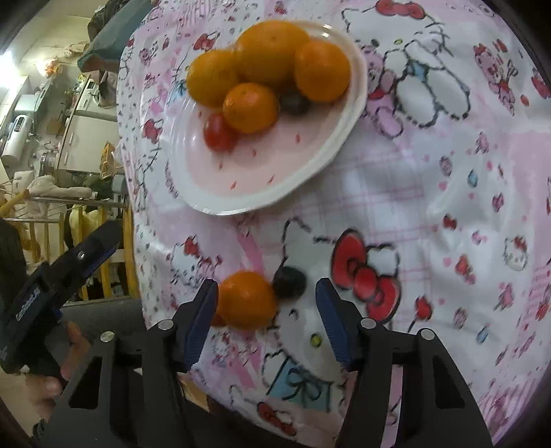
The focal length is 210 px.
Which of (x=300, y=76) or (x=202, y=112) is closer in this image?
(x=300, y=76)

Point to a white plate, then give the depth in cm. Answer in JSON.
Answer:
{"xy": [241, 192], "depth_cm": 15.5}

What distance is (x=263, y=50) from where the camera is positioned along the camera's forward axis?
0.111m

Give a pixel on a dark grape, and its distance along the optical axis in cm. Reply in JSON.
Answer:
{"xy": [294, 102], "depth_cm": 13.2}

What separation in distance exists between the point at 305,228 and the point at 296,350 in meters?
0.085

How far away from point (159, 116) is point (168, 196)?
134 mm

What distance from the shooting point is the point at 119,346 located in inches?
2.37

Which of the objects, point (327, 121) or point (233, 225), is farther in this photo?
point (233, 225)

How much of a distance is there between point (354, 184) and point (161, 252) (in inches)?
8.46

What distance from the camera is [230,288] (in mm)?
137

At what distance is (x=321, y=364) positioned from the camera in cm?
11.3

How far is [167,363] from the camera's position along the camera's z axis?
5.6 centimetres

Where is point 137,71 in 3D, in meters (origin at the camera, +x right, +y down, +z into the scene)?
(-0.277, -0.338, 0.295)

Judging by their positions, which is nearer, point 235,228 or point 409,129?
point 409,129

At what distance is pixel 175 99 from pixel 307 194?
23.7 centimetres

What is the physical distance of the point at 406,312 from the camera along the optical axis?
0.092 meters

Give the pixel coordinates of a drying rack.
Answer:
[84, 202]

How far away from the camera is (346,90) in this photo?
0.107m

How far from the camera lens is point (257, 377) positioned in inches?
5.52

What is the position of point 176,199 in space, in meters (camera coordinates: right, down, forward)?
(-0.101, -0.033, 0.222)
